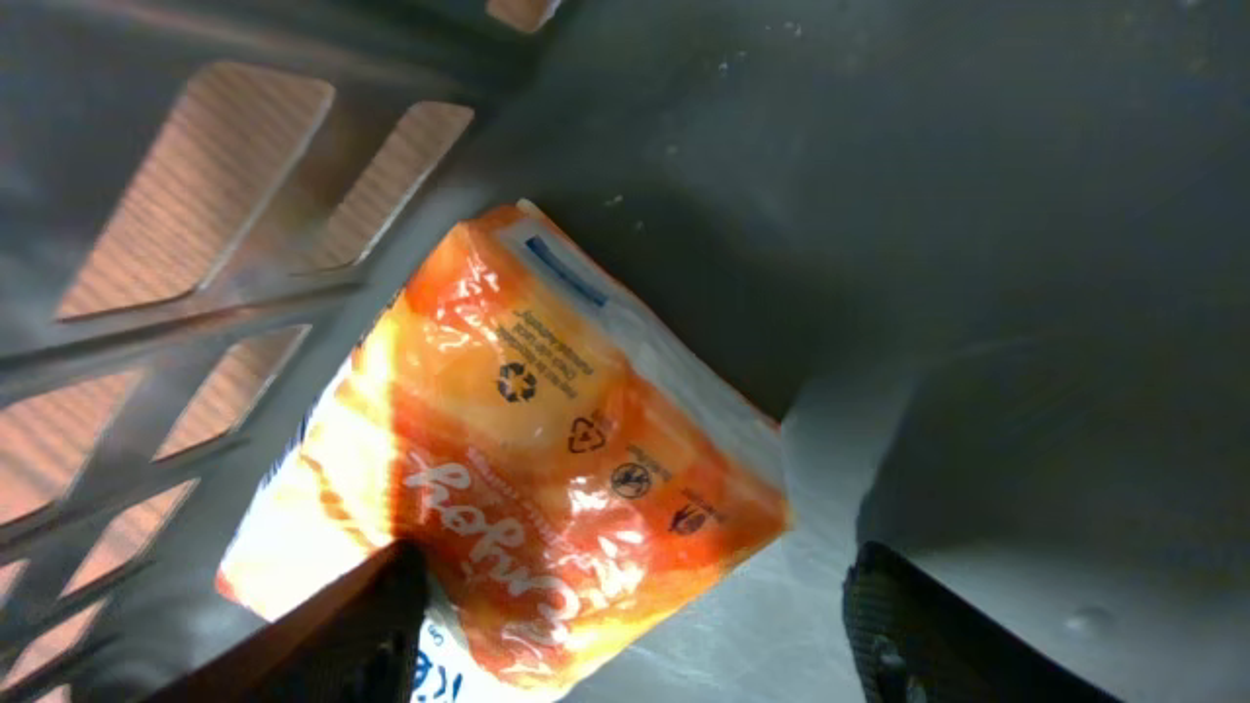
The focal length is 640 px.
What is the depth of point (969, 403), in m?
0.089
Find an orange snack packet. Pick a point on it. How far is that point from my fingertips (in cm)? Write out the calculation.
Where the fingertips would meet: pixel (624, 577), depth ≈ 9.5 cm
Orange snack packet: pixel (532, 440), depth ≈ 7.4 cm
Forward = object depth - fingertip depth = 7.4 - 9.5 = -2.1 cm
Right of the fingertips ≈ -1.1 cm
Down from the fingertips ≈ -2.3 cm
Total distance = √(forward² + right² + down²) = √((-2.1)² + (-1.1)² + (-2.3)²) = 3.3 cm
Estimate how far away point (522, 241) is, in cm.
7.5
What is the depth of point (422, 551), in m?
0.084
